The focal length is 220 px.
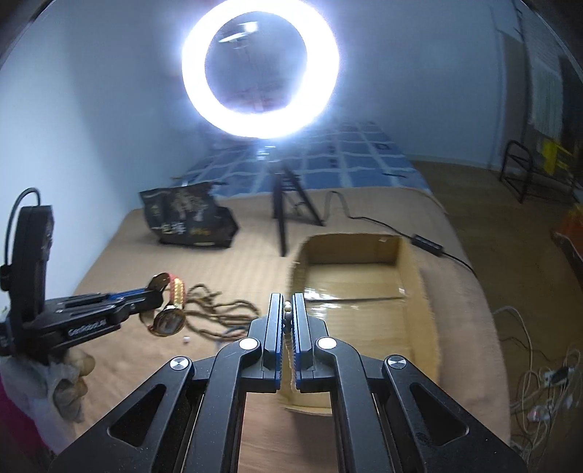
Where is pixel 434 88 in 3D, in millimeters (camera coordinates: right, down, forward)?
(1035, -1074, 1032)

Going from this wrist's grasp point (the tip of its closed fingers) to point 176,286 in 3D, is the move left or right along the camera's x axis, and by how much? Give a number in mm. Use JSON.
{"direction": "left", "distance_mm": 95}

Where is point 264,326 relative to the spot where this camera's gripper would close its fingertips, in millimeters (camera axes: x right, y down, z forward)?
(-10, 0, -39)

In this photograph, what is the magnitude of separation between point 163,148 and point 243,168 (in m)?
0.395

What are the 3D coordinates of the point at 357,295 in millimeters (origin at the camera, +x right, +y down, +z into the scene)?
(107, 82, 322)

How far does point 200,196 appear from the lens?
414 millimetres

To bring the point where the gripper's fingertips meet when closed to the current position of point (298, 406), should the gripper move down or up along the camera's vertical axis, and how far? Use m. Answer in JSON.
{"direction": "down", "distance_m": 0.160}

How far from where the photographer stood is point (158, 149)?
2.614ft

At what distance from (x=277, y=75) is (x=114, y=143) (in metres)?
0.671

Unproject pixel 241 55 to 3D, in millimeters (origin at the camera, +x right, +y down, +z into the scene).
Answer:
(-69, -288, 253)

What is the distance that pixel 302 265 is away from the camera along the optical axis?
345mm

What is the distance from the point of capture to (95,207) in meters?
0.521

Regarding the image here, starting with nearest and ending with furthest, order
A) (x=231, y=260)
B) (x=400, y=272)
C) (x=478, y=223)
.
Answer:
(x=400, y=272)
(x=231, y=260)
(x=478, y=223)

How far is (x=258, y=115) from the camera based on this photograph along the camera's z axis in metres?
0.318

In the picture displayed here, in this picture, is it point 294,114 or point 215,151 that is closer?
point 294,114

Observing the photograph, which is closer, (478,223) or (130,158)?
(130,158)

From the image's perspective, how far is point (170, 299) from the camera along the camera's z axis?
0.536 ft

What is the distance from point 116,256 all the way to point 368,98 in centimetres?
162.1

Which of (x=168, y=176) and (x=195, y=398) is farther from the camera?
(x=168, y=176)

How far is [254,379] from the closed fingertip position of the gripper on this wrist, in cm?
6.7

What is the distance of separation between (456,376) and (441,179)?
4.710 feet

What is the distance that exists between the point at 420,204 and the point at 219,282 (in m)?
0.499

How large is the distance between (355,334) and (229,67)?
44.7 cm

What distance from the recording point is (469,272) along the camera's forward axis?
313mm

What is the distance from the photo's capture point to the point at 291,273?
11.84 inches

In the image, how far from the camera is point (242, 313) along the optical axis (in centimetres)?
33.8

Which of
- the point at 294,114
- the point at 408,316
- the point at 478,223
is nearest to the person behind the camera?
the point at 408,316
